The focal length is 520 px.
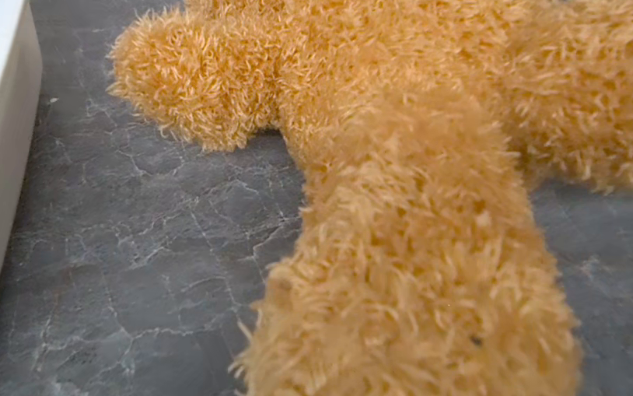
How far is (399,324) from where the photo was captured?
9.8cm

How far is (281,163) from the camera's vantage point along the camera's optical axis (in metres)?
0.252

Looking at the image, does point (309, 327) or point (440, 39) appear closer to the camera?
point (309, 327)

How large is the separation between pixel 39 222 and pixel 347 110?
14.3 centimetres

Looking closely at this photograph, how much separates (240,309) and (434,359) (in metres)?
0.123

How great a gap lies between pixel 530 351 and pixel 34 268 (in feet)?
0.612

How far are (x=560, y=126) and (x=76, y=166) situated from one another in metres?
0.203

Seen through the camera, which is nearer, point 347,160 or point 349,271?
point 349,271

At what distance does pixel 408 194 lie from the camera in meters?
0.125

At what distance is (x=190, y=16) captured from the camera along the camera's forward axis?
0.198 meters

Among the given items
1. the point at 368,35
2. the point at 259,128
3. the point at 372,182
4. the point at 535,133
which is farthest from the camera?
the point at 259,128

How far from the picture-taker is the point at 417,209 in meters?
0.121

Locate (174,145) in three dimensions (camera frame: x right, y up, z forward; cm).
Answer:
(-7.1, 2.5, 25.4)

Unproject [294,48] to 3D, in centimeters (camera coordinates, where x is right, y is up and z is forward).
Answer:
(-1.0, 5.6, 20.6)

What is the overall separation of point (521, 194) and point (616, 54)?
0.046m

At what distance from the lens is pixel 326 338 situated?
100 mm

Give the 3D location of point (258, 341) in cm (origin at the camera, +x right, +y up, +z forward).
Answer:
(-1.2, -2.7, 10.7)

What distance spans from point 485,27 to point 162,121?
121 millimetres

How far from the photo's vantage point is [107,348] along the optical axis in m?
0.190

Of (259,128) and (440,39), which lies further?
(259,128)

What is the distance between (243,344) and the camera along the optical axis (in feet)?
0.645

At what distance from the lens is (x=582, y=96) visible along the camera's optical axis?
0.151 m

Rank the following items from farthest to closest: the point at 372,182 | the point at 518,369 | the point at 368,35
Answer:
the point at 368,35
the point at 372,182
the point at 518,369
